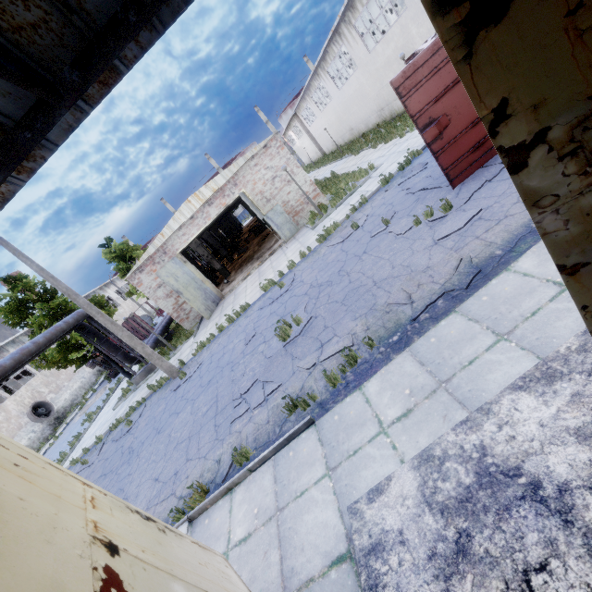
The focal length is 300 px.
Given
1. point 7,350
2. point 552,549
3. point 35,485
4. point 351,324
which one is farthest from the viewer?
point 7,350

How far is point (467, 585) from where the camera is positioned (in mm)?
2283

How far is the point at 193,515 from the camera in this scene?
17.8 ft

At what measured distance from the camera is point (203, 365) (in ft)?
39.4

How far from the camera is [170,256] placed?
1838 centimetres

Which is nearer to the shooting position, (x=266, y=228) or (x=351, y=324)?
(x=351, y=324)

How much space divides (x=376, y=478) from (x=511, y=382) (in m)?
1.96

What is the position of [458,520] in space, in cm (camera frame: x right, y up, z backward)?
(147, -203, -268)

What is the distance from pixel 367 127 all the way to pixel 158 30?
32.7 meters

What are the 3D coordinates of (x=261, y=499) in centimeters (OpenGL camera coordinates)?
(-55, -325, -471)

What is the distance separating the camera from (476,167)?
764 centimetres

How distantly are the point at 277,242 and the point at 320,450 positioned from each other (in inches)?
659

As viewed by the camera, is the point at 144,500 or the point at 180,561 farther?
the point at 144,500

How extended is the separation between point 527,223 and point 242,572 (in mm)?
6940

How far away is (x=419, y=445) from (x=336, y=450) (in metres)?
1.30

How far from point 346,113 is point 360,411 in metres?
34.0

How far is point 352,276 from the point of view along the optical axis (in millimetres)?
8383

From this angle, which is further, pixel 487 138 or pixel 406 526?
pixel 487 138

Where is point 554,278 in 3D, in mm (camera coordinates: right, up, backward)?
(3472, 230, -3975)

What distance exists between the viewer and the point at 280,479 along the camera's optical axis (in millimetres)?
4742

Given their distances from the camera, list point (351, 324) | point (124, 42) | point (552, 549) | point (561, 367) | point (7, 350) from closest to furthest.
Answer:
point (124, 42)
point (552, 549)
point (561, 367)
point (351, 324)
point (7, 350)

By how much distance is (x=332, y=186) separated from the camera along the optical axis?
19.8 meters

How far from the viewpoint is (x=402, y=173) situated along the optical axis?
39.7ft
